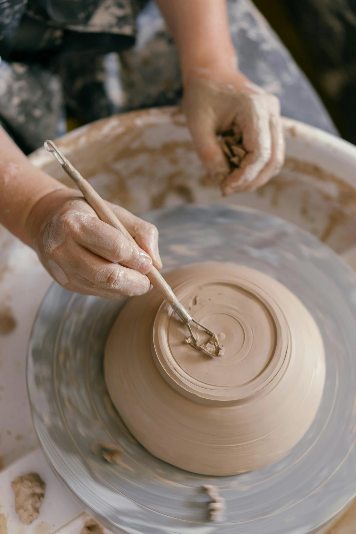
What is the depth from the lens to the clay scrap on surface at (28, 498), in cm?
70.2
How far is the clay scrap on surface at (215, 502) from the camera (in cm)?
68.5
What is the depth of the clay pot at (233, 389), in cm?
68.7
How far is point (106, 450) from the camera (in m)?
0.709
